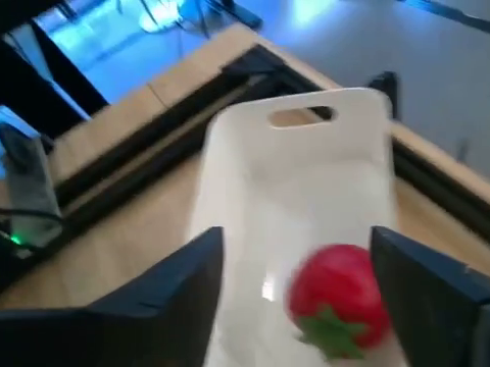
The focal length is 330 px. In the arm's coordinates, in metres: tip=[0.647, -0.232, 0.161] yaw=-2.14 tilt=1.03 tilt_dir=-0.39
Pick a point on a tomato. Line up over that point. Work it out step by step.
Tomato: at (338, 312)
Spot straight below the gripper: (340, 314)
Offset right in the image ~ -0.001 m
Offset up in the image ~ 0.001 m
Image right, in the arm's axes = (cos(yaw), sin(yaw)) = (cos(-2.14), sin(-2.14)) = (-0.539, -0.842)
Image up, in the arm's axes = (-sin(yaw), cos(yaw)) = (0.842, -0.539)
Move = offset right * image right + offset up * image up = -0.001 * (-0.539, -0.842) + 0.001 * (0.842, -0.539) = (0.001, 0.000) m
Target = tip + move = (0.647, -0.232) + (0.001, 0.000) = (0.648, -0.232) m
Distance to move = sqrt(0.001**2 + 0.000**2) = 0.001 m
Lined up before moving (within 0.02 m)? 0.001 < 0.02, so yes
